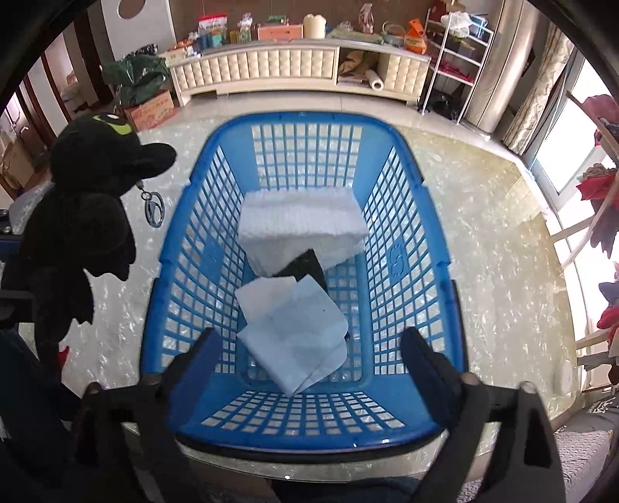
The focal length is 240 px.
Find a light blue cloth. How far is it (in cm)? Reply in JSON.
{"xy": [298, 329], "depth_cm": 19.1}
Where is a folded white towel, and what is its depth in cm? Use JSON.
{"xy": [302, 224], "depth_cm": 21.6}
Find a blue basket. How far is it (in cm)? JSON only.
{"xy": [410, 217], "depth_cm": 16.6}
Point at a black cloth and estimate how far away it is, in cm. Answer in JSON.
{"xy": [306, 267], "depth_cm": 22.6}
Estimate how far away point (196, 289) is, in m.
0.158
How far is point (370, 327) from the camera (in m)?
0.226
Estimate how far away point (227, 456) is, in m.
0.078
